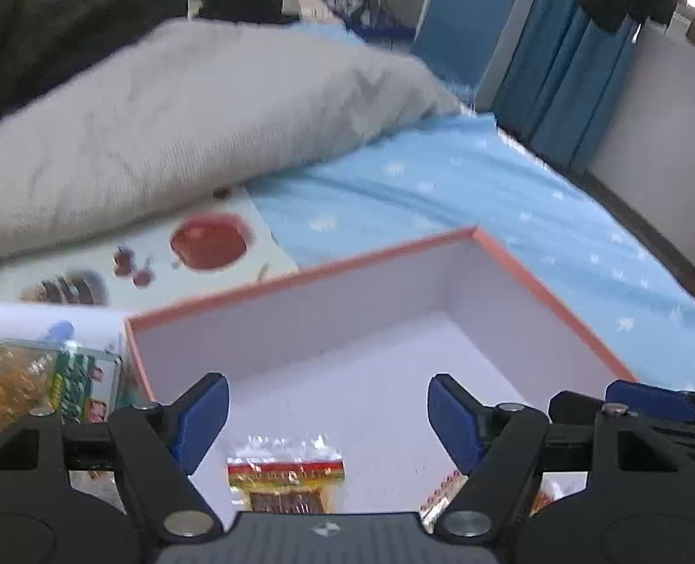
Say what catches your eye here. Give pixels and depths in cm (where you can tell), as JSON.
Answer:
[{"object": "green noodle-ish pack", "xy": [34, 388], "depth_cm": 29.8}, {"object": "jerky pack", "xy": [288, 480], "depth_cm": 34.2}, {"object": "pink-rimmed box", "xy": [539, 281]}]

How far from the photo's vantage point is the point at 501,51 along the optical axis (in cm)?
206.5

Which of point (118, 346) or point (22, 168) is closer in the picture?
point (118, 346)

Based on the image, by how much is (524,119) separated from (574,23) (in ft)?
1.961

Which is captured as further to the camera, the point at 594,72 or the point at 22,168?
the point at 594,72

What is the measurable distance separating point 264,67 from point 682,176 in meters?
1.982

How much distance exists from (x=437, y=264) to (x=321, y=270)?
0.138m

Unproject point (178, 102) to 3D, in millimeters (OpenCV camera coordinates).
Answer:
(-218, -233, 554)

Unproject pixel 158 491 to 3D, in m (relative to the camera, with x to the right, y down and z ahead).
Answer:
(-0.030, 0.034, 0.066)

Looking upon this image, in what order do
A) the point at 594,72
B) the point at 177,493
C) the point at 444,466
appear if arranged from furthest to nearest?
1. the point at 594,72
2. the point at 444,466
3. the point at 177,493

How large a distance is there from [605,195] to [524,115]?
1.939 feet

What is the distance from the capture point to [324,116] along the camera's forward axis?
0.619 m

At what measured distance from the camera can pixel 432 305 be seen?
19.46 inches

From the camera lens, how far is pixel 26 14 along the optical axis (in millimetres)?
540

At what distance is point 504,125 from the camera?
2338 millimetres

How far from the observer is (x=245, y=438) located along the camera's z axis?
1.184 ft

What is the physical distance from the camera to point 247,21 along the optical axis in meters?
1.109

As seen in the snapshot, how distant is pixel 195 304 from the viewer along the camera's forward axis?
31.1 centimetres
